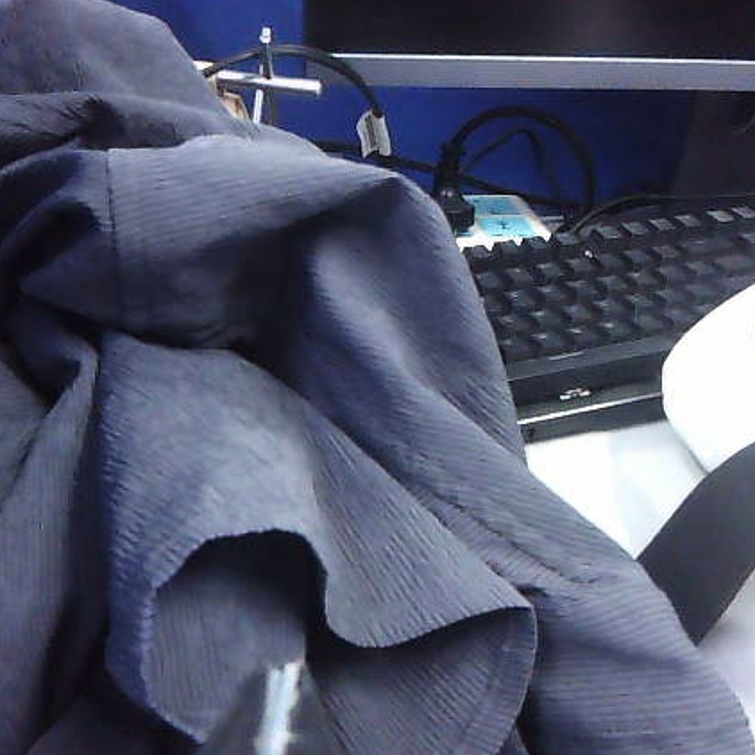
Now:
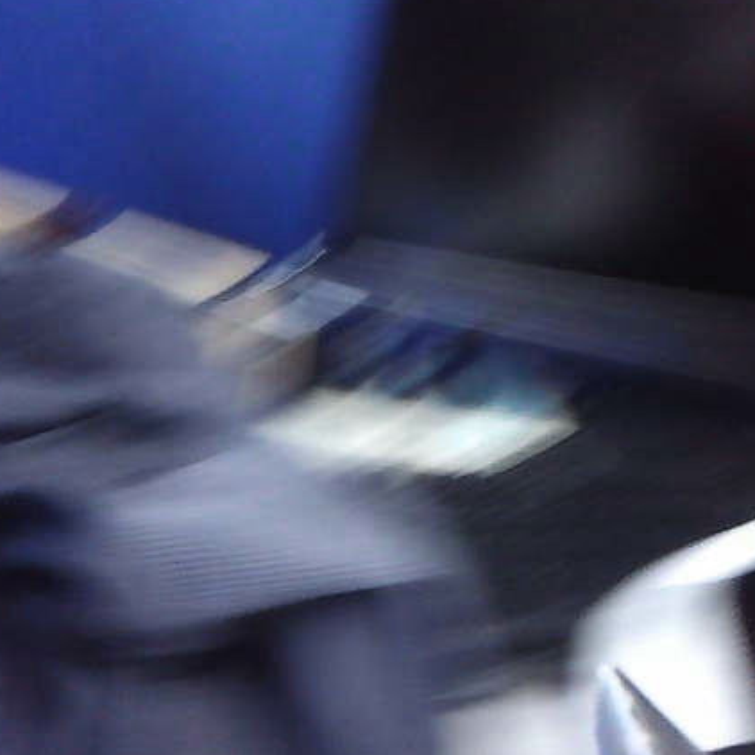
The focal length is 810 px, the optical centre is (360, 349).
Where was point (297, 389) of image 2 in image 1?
hidden
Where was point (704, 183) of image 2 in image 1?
out of view
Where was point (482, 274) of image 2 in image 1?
[437, 79]
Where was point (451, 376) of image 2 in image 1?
hidden
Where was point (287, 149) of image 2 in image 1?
[238, 26]
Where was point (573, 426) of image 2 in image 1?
[555, 228]
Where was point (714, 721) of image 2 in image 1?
[715, 396]
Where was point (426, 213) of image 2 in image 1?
[372, 23]
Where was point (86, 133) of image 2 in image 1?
hidden
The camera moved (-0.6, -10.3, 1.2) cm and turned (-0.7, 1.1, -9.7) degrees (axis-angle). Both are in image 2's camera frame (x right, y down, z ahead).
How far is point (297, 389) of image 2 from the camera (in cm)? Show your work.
In image 1: hidden, so can't triangulate
Depth by eye ≈ 46.8 cm
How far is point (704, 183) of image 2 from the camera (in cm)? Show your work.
In image 1: out of view, so can't triangulate
Depth by eye ≈ 40.4 cm
